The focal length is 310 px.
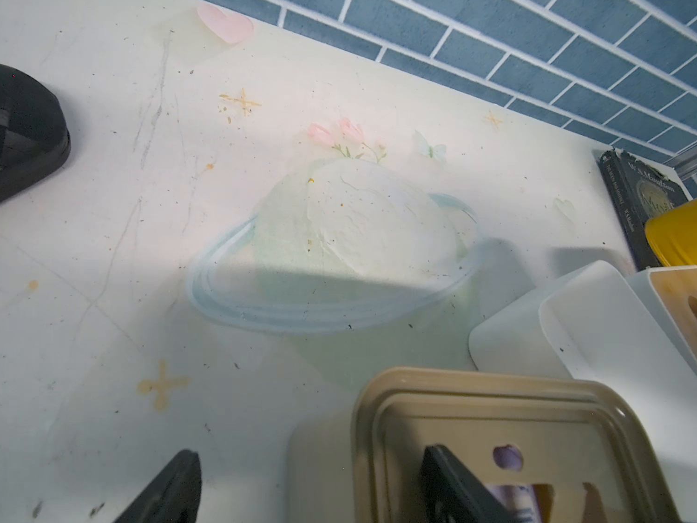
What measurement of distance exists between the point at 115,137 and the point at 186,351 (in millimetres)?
144

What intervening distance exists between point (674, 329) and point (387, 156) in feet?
0.86

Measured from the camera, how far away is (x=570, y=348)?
29.4 cm

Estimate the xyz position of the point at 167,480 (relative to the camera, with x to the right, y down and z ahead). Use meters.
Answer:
(-0.045, 0.052, 0.072)

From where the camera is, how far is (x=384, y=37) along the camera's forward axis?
387 mm

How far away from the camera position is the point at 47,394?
12.7cm

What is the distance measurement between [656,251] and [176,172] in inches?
20.63

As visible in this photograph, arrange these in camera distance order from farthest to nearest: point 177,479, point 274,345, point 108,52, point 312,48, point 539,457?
point 312,48 → point 108,52 → point 274,345 → point 539,457 → point 177,479

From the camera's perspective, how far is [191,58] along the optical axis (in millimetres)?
254

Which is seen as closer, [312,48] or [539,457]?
[539,457]

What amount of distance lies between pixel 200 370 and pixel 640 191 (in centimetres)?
59.1

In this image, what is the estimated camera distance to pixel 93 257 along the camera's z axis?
15.9 centimetres

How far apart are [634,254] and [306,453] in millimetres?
470

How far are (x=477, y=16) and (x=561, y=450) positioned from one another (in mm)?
426

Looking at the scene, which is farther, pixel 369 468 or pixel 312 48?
pixel 312 48

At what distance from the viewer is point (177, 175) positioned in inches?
8.00

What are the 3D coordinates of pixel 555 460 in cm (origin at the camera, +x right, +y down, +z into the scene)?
(7.0, 6.4, 11.4)

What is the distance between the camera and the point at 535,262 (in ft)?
1.12

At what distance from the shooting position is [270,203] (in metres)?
0.23

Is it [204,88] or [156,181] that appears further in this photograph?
[204,88]

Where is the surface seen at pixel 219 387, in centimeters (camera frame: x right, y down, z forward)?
(-7.1, 6.5, 16.2)

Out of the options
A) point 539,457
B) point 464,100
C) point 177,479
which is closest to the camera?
point 177,479

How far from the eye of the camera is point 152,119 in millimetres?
213
